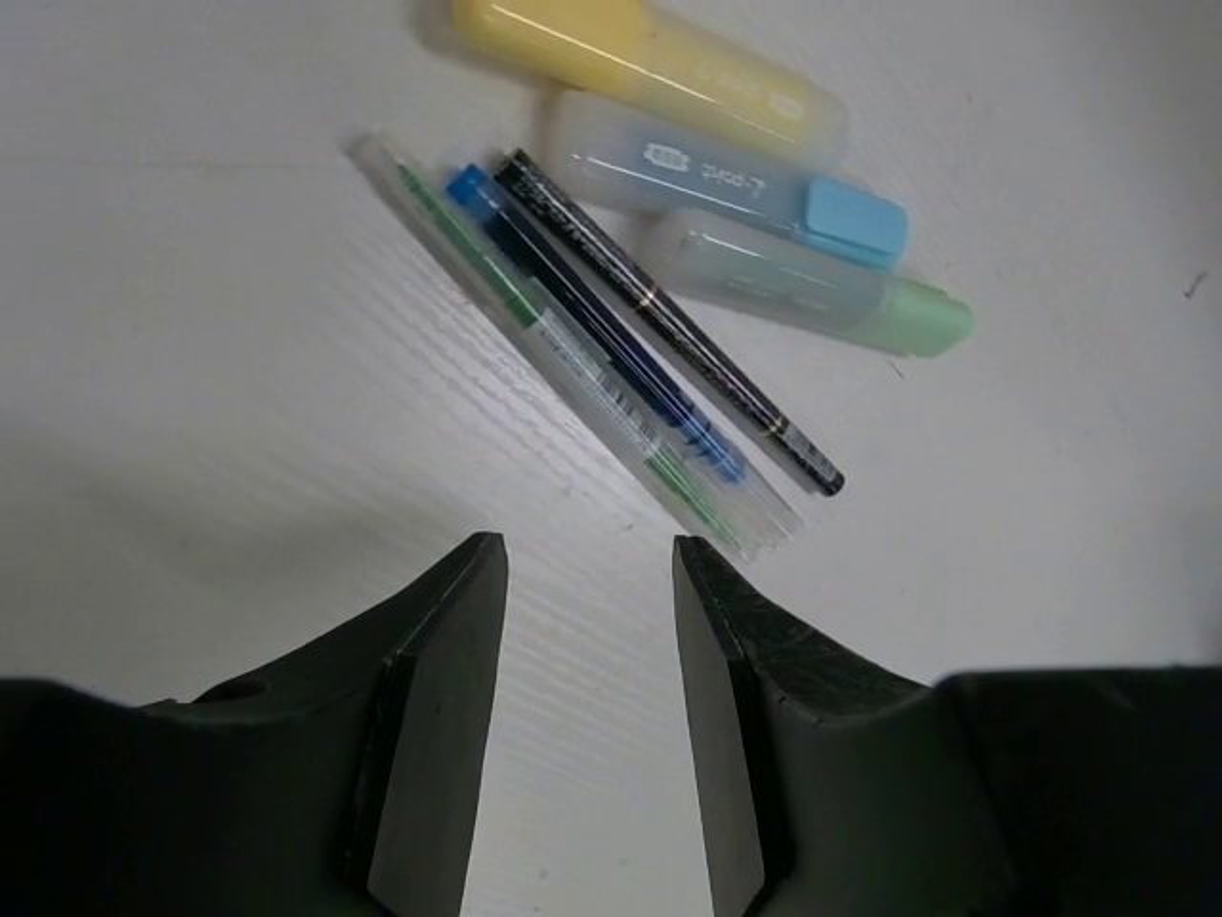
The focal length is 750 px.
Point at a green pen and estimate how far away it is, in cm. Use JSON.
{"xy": [548, 342], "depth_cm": 18.7}
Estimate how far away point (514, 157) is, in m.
0.173
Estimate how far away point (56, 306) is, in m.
0.140
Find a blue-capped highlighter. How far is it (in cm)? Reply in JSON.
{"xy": [617, 157], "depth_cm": 18.3}
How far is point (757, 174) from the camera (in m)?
0.200
